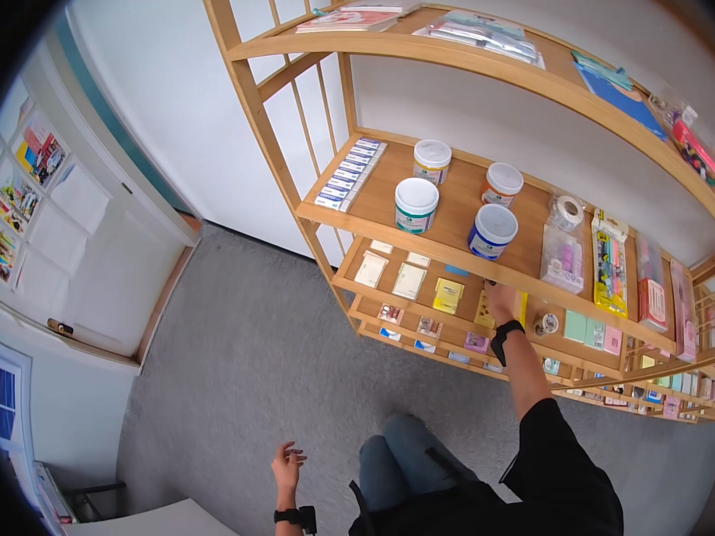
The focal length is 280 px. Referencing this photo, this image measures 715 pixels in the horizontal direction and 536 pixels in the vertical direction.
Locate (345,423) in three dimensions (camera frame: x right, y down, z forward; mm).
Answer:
(-71, 710, 1121)

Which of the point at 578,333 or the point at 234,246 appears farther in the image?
the point at 234,246

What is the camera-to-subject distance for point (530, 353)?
37.5 centimetres

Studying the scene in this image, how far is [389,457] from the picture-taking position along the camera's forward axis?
0.620 meters

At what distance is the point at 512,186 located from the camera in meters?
0.340

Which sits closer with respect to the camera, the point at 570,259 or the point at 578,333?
the point at 570,259

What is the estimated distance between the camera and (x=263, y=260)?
1507 mm

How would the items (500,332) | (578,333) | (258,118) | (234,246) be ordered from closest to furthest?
(258,118) → (500,332) → (578,333) → (234,246)

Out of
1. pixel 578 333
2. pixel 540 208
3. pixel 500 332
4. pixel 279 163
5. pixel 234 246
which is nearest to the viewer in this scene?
pixel 279 163

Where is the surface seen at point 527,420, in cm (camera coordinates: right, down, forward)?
(24.1, 22.1, 29.6)

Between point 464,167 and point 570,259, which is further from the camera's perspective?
point 464,167

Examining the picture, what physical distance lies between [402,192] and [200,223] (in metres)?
1.730

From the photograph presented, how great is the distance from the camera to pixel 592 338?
0.511m

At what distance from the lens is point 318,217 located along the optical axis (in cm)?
40.7

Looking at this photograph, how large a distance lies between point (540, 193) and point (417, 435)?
64.5 centimetres

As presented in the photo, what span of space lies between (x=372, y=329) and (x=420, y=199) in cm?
89.5

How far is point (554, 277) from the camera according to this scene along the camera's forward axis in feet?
0.996

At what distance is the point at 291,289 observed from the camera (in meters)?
1.410

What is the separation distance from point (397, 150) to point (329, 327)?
3.335 ft

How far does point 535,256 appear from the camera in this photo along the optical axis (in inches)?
13.49

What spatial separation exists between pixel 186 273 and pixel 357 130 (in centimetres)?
158.1

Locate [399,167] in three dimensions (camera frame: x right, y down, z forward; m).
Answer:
(0.067, -0.170, 0.437)

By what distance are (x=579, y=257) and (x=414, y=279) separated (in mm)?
384
